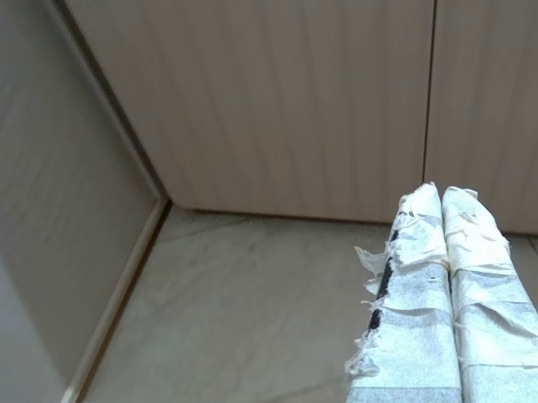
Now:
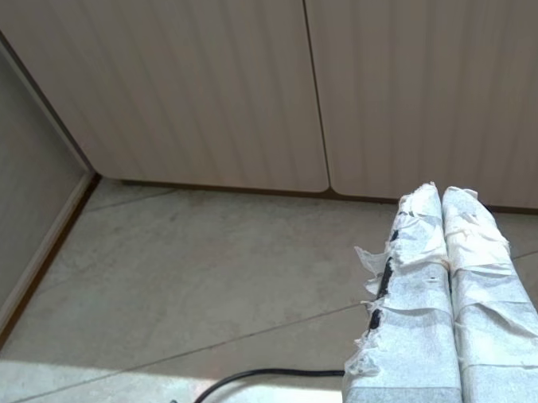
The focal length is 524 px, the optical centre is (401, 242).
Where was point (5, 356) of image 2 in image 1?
[92, 401]
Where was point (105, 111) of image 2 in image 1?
[194, 143]
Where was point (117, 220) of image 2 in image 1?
[193, 251]
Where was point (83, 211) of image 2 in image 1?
[156, 242]
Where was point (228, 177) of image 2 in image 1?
[312, 208]
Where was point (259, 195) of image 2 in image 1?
[337, 224]
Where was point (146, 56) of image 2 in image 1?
[250, 88]
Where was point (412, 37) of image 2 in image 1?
out of view
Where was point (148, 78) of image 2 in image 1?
[247, 110]
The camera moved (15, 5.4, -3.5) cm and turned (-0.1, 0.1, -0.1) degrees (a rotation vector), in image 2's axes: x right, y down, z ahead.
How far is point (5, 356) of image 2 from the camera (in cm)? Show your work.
Match in image 1: (92, 401)
Lens distortion: too large to triangulate
Depth ≈ 77.8 cm
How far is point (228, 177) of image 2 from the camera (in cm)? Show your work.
Match in image 1: (312, 208)
Lens distortion: small
Corrected for the turn = (312, 208) rotated by (0.1, -0.1, 0.1) degrees = (311, 207)
Shift in x = 311 − 228 = 83 px
Pixels from centre = 311 − 401 = -90 px
Depth = (focal length × move right − pixels from centre × move ahead) / shift = (524 × 15 − (-90) × (-3.5)) / 83 = (7860 − 315) / 83 = 7545 / 83 = 90.9 cm
